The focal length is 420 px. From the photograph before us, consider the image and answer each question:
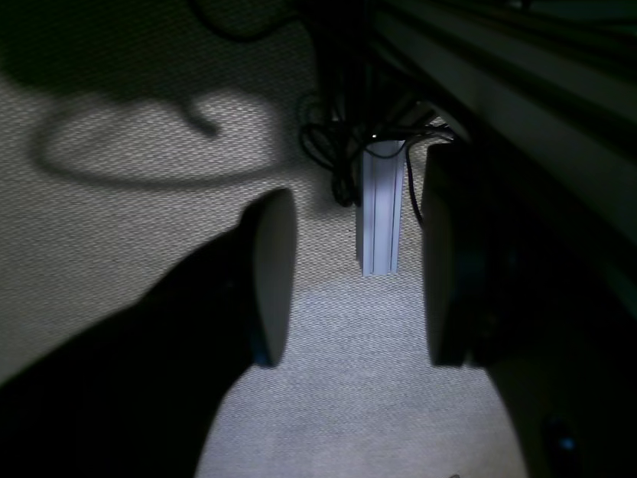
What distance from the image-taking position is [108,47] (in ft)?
1.709

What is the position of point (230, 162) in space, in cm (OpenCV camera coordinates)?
(-11.7, -10.4, 58.9)

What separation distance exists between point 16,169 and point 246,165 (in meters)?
0.301

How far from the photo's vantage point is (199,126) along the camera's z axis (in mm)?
564

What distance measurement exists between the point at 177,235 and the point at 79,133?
17.9 cm

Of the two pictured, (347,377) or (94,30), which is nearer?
(94,30)

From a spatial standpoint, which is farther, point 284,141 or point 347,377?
point 347,377

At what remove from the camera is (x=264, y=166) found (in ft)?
1.934

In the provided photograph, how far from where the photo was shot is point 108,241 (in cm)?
66.0

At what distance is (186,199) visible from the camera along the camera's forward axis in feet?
2.035

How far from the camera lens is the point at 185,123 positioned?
0.563 meters

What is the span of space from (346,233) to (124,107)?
1.100 feet

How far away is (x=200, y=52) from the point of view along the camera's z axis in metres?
0.518

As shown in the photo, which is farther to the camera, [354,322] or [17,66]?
[354,322]

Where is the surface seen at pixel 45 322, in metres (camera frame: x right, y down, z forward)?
(-0.452, 0.141, 0.750)

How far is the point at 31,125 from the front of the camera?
57.2 cm

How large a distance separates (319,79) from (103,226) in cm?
38.0

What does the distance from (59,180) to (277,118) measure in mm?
311

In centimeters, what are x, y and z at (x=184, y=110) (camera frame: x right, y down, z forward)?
(-16.6, -16.2, 55.4)

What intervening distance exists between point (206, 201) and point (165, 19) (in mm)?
230

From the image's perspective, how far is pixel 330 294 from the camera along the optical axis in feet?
2.315
